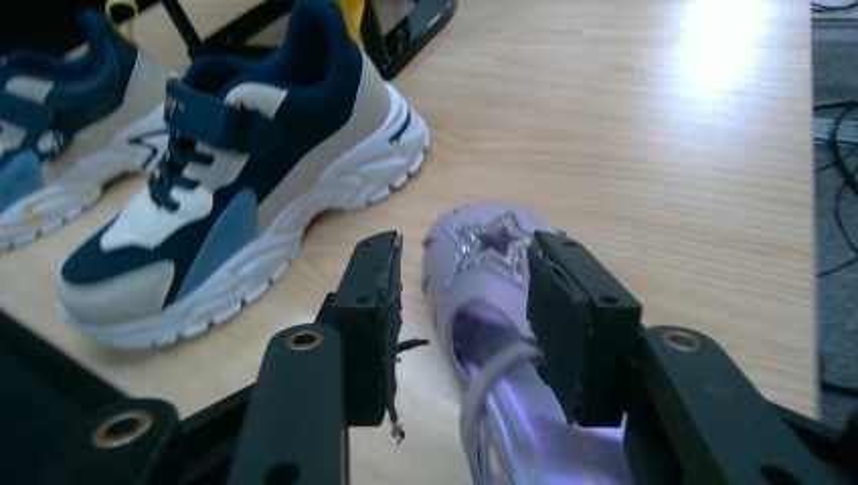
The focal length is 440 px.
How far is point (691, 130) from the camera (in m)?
0.262
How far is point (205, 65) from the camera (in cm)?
22.8
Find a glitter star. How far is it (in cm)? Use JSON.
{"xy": [492, 239], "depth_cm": 18.0}
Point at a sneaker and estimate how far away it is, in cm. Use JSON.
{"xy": [298, 136], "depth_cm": 22.0}
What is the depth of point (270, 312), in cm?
23.2
